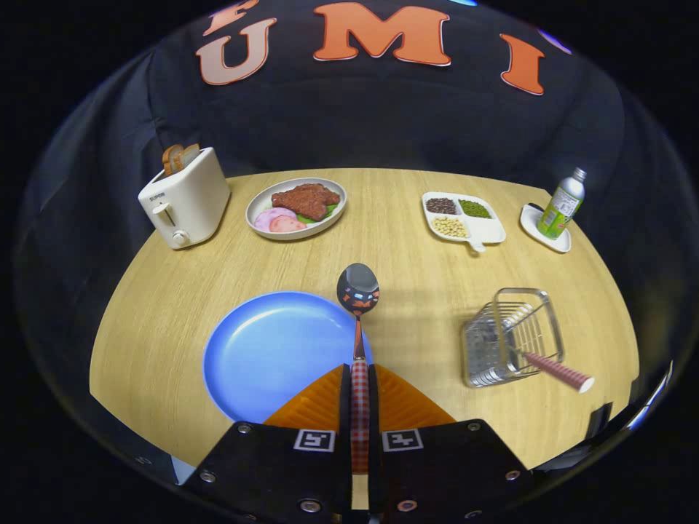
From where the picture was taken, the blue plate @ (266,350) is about 26.2 cm away.
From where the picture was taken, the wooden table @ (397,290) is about 32.5 cm away.
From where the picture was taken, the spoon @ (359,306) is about 19.6 cm away.
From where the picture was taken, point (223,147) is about 66.2 cm away.
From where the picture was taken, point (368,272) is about 21.3 cm away.
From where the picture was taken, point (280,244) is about 40.8 cm away.
